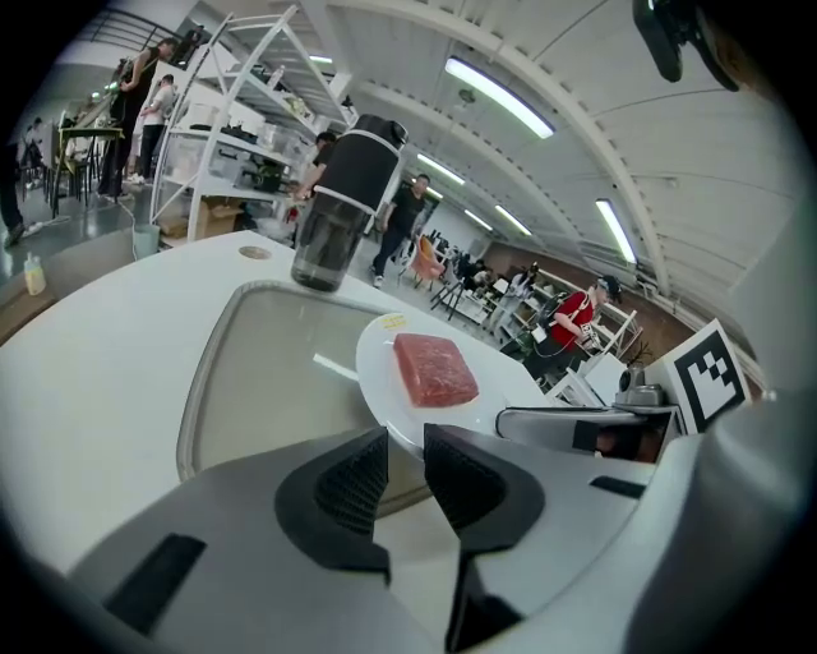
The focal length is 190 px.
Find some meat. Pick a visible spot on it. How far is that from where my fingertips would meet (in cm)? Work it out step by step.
Where the fingertips would meet: pixel (419, 417), depth ≈ 11.0 cm
Meat: pixel (434, 372), depth ≈ 14.2 cm
Forward = object depth - fingertip depth = 14.2 - 11.0 = 3.2 cm
Right of the fingertips ≈ 1.3 cm
Down from the fingertips ≈ -2.0 cm
Total distance = √(forward² + right² + down²) = √(3.2² + 1.3² + (-2.0)²) = 4.0 cm
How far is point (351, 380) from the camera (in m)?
0.179
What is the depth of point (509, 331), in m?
4.130
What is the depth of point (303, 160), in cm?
158.6
